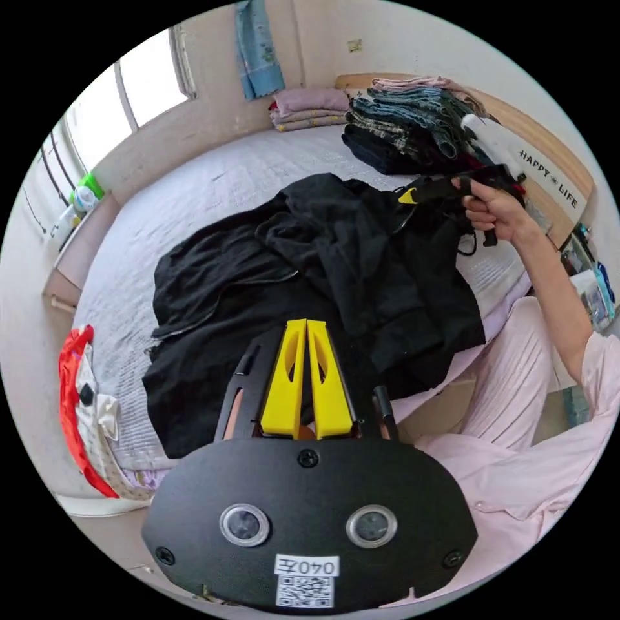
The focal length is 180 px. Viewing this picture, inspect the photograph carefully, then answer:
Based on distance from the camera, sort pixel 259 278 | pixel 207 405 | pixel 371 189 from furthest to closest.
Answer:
1. pixel 371 189
2. pixel 259 278
3. pixel 207 405

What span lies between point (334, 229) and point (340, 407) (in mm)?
382

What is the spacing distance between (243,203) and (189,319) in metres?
0.46

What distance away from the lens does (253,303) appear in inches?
12.80

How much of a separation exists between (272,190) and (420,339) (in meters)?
0.67

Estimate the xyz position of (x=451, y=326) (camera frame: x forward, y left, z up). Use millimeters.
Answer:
(262, -237, -19)

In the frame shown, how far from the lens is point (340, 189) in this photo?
16.23 inches

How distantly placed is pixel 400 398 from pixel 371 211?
43.9cm

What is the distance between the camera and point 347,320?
290 mm

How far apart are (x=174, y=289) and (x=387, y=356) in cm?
47.9

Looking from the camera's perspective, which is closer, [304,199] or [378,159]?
[304,199]

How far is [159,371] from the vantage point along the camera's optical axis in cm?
28.0

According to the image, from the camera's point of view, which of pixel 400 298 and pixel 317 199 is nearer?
pixel 400 298

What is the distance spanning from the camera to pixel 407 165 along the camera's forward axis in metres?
0.54

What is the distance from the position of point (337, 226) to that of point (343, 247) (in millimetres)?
70

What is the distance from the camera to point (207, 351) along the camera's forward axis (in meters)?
0.29

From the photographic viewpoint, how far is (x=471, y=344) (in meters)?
0.27

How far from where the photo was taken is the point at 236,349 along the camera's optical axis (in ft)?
0.96

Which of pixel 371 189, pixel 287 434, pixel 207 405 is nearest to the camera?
pixel 287 434

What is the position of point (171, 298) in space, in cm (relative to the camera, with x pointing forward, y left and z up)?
(35.6, 34.3, 4.1)

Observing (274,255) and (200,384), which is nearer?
(200,384)

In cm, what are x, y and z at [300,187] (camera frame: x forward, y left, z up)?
(44.7, 3.9, 36.8)

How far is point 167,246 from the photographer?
511 mm
